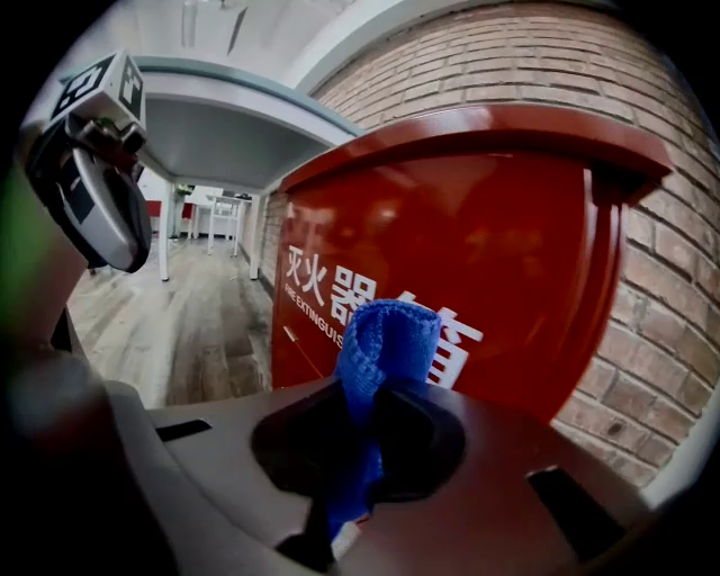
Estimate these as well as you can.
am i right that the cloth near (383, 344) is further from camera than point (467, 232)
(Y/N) Y
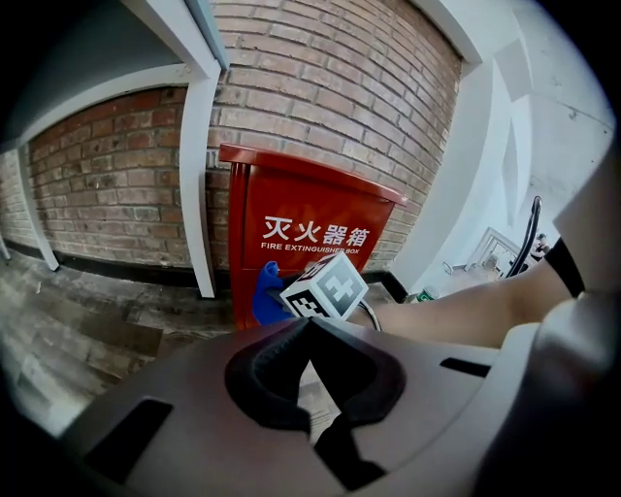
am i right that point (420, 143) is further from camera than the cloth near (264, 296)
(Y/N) Y
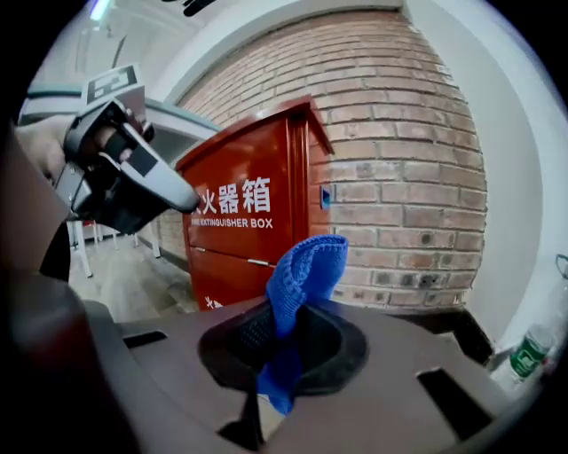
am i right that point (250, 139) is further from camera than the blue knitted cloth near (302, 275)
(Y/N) Y
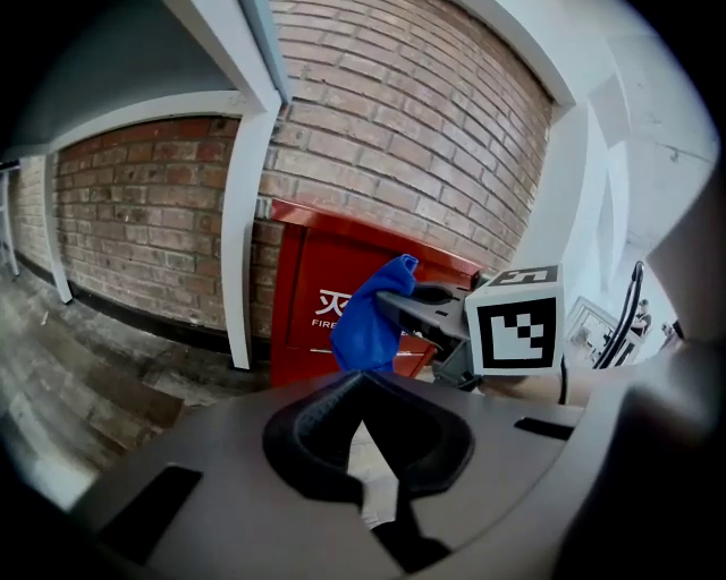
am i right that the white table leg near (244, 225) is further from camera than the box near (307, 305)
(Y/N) Y
